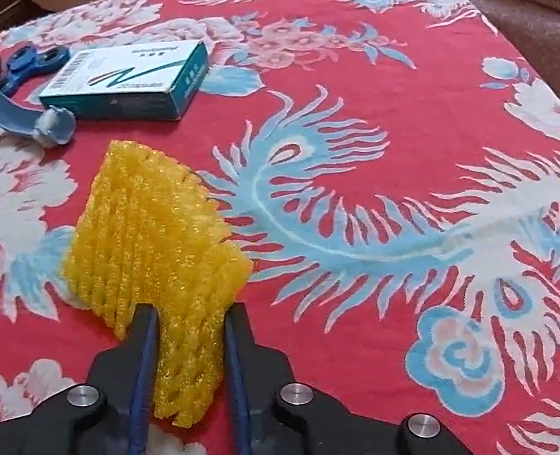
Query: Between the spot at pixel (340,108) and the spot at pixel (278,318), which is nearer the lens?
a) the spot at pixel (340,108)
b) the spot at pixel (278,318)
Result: b)
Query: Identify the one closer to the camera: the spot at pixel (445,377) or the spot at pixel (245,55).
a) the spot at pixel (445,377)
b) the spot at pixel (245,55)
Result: a)
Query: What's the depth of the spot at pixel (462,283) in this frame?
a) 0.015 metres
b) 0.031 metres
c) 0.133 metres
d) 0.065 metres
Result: c)
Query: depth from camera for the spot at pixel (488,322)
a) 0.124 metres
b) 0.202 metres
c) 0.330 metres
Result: a)
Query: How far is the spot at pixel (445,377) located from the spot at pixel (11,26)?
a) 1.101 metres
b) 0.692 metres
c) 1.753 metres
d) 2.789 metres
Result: c)
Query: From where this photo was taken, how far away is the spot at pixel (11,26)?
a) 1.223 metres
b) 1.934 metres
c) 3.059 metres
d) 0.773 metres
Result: a)
